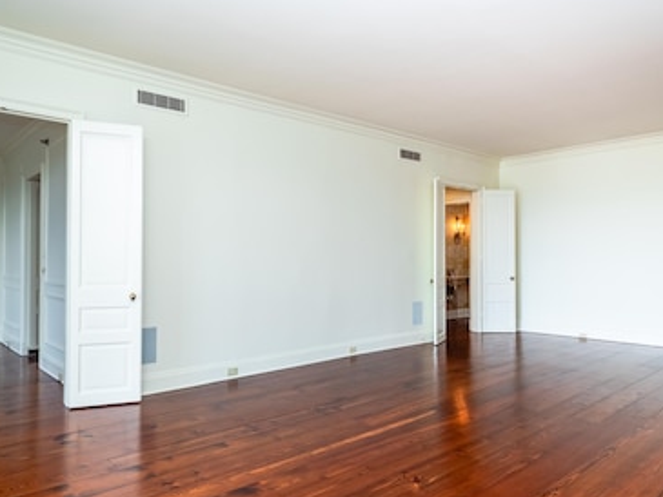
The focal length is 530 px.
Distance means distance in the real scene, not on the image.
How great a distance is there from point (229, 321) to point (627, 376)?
4134 mm

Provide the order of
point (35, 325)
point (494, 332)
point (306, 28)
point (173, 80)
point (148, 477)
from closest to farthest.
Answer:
point (148, 477) < point (306, 28) < point (173, 80) < point (35, 325) < point (494, 332)

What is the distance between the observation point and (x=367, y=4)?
3.79 meters

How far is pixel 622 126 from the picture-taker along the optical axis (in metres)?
7.05

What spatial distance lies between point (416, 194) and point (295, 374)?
10.9 feet

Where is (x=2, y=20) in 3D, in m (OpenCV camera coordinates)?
(-2.41, -1.66, 4.03)

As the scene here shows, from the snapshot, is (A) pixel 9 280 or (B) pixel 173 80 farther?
(A) pixel 9 280

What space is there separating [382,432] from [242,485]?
122 cm

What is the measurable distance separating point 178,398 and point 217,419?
800mm

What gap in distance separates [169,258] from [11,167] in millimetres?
4228

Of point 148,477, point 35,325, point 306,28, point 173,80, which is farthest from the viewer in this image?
point 35,325

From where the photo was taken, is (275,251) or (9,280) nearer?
(275,251)

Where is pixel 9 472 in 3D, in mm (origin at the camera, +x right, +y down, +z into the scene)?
(-1853, 1296, 2932)

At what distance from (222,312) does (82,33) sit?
271 centimetres

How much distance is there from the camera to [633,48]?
451 cm

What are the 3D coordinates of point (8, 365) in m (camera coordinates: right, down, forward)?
(-3.79, 1.39, 6.08)

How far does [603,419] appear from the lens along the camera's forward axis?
3.91 metres

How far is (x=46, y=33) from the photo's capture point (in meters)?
4.24

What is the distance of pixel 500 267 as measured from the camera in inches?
344

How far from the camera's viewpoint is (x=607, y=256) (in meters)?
8.00

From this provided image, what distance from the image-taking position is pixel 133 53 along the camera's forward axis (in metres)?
4.61

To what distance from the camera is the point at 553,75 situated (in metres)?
5.14

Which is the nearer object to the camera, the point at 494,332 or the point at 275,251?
the point at 275,251
